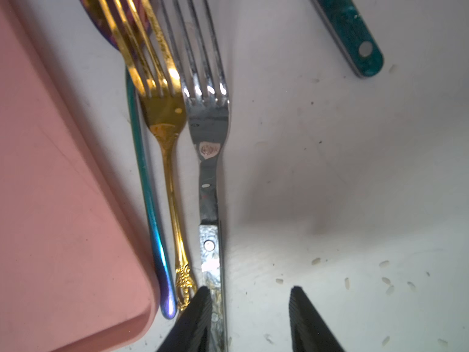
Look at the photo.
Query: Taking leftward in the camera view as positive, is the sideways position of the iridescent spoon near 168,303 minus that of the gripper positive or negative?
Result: positive
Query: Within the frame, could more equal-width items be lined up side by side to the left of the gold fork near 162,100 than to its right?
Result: no
